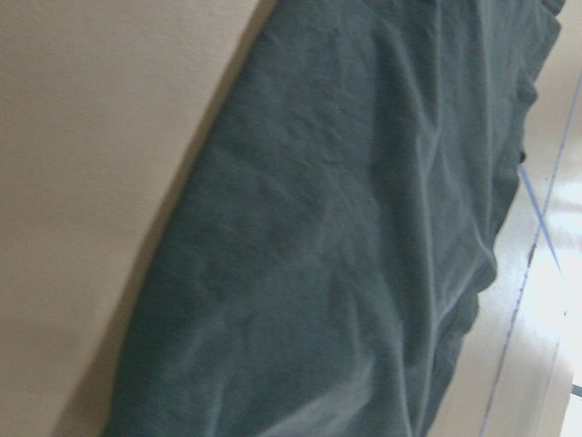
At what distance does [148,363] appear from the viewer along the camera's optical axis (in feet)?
0.56

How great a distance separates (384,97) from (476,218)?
0.19m

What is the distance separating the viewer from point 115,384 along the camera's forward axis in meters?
0.17

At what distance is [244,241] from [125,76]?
0.08 metres

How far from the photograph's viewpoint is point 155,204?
0.17 metres

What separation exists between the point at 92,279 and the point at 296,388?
0.397ft

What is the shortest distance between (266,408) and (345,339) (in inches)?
2.57

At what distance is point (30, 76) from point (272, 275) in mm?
127

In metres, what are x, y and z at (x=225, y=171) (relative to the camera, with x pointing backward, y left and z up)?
(-0.187, 0.029, 0.022)

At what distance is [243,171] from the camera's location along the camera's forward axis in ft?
0.63

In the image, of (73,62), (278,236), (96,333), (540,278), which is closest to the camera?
(73,62)

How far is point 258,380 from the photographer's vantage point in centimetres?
20.8

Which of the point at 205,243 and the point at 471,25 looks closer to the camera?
the point at 205,243

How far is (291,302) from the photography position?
222mm

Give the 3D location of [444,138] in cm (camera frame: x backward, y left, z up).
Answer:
(-33.4, -12.0, 6.5)

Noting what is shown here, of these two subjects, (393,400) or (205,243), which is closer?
(205,243)

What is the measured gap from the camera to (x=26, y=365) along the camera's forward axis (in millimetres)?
145

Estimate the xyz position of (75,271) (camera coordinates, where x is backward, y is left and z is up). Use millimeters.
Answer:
(-151, 78, -18)

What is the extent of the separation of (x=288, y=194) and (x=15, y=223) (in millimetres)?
117

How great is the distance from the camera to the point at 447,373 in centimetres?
39.6

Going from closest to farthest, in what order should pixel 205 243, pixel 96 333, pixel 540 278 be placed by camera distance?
pixel 96 333 < pixel 205 243 < pixel 540 278

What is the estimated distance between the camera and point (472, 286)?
40.0 cm

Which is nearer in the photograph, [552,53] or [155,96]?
[155,96]
